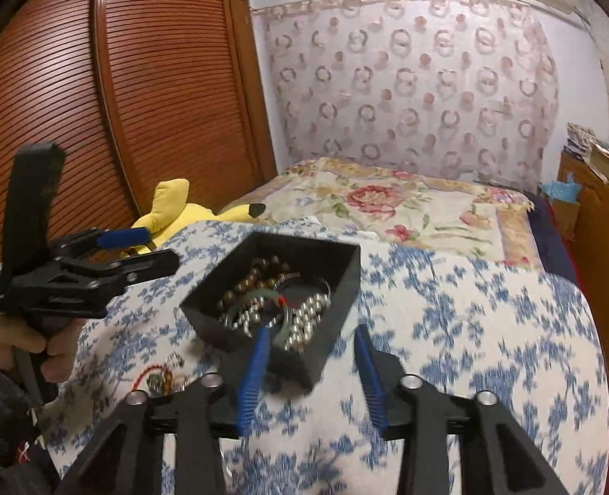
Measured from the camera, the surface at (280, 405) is 18 cm away.
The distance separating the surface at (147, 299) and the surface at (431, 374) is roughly 36 cm.
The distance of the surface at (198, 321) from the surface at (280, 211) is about 84 cm.
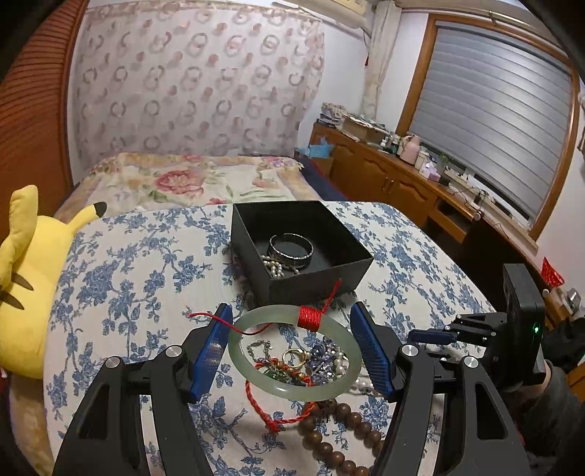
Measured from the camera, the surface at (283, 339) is 20 cm away.
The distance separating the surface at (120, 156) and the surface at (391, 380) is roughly 145 cm.
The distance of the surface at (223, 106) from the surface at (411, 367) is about 213 cm.
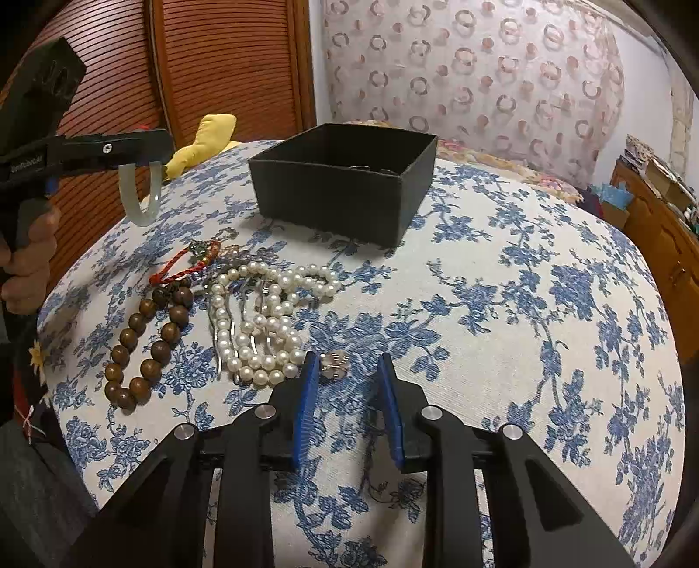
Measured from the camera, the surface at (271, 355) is 13 cm away.
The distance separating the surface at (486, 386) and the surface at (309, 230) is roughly 17 cm.
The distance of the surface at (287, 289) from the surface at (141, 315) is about 11 cm.
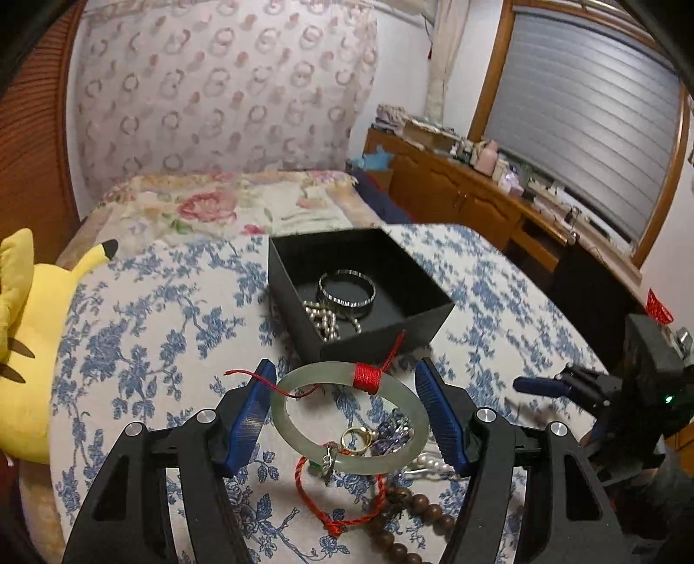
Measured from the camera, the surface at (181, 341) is 20 cm away.
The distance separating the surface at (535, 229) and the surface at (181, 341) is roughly 151 cm.
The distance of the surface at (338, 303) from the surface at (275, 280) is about 6 cm.
